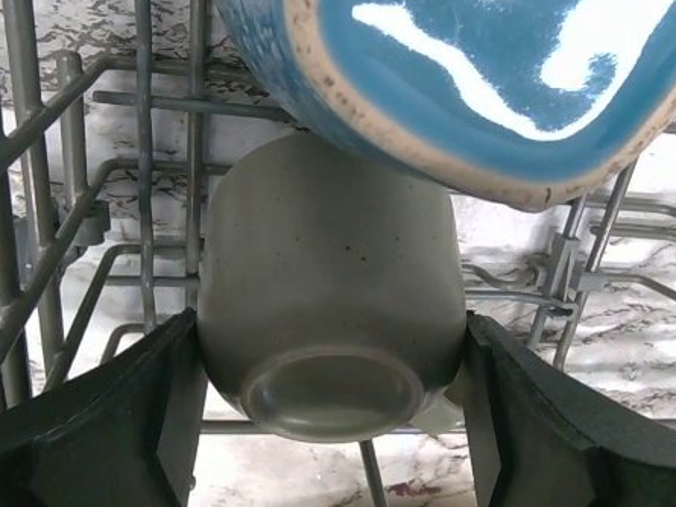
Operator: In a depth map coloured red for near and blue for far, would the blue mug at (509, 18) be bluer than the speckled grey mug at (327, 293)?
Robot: no
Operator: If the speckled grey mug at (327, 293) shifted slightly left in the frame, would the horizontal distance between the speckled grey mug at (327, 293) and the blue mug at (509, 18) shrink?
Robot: no
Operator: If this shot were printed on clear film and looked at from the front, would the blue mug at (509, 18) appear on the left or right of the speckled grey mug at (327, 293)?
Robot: right
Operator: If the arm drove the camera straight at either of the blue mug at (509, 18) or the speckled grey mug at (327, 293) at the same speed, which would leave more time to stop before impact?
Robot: the speckled grey mug
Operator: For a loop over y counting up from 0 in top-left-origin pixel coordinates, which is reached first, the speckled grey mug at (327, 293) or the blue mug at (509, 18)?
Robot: the blue mug
